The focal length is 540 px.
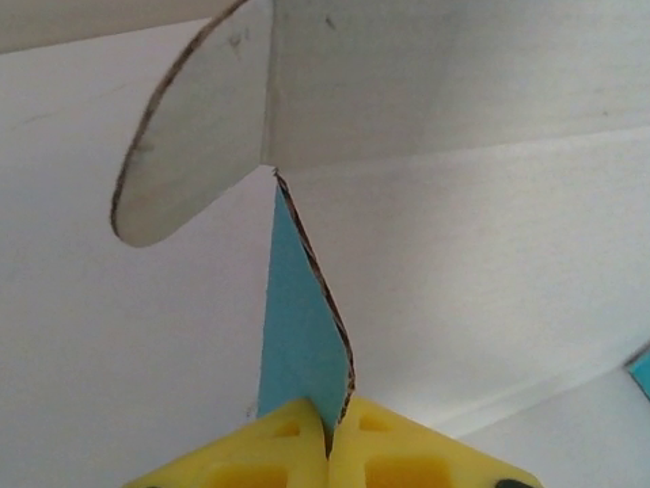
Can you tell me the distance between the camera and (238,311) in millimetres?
258

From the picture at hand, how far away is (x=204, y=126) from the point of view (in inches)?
2.72

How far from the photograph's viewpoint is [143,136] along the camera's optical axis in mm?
69

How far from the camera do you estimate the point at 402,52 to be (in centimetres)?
7.1

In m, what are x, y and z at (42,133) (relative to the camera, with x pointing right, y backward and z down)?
(-0.161, -0.300, -0.063)

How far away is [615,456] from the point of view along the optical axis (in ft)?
0.849

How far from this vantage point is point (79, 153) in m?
0.297

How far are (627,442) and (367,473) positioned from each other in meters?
0.254

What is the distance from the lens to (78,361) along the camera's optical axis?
22.0cm

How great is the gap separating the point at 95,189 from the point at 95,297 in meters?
0.071

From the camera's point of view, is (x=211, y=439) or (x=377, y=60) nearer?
(x=377, y=60)

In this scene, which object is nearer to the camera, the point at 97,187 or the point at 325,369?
the point at 325,369

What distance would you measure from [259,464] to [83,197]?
0.243m

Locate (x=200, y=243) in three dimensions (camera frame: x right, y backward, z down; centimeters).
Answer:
(-6.5, -27.8, 0.0)

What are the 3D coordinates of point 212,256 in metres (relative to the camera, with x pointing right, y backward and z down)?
(-0.058, -0.275, 0.007)

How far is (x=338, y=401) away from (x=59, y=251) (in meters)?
0.218

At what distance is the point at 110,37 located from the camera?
38.2 centimetres

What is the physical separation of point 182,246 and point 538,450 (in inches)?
7.80

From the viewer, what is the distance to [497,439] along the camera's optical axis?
9.73 inches

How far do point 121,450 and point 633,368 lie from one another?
261 mm

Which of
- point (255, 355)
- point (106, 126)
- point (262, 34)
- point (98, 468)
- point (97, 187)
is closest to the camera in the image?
point (262, 34)

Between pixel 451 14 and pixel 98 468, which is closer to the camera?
pixel 451 14

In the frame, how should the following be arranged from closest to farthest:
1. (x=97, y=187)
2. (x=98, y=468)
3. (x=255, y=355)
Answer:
(x=98, y=468)
(x=255, y=355)
(x=97, y=187)
